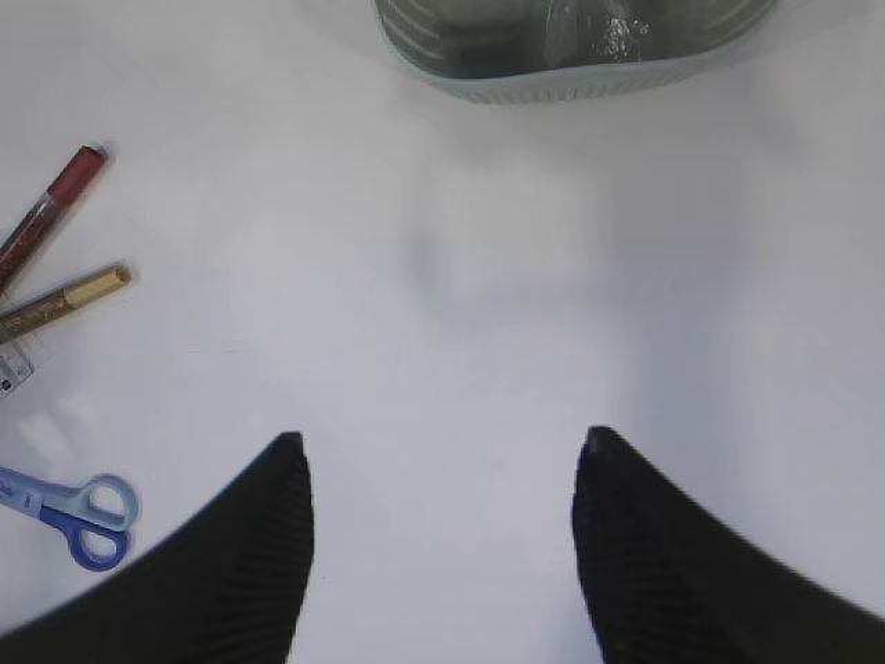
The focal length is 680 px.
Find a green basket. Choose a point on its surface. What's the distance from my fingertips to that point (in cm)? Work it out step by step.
Where the fingertips would meet: at (438, 448), depth ~ 12.1 cm
Green basket: at (581, 56), depth ~ 32.7 cm
Ahead = object depth - fingertip depth = 32.7 - 12.1 = 20.6 cm
Right of the fingertips ~ 6.6 cm
Down from the fingertips ~ -14.5 cm
Distance = sqrt(ahead**2 + right**2 + down**2) = sqrt(20.6**2 + 6.6**2 + (-14.5)**2) = 26.0 cm
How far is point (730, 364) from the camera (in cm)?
32.5
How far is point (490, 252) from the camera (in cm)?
34.1
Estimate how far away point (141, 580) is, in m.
0.074
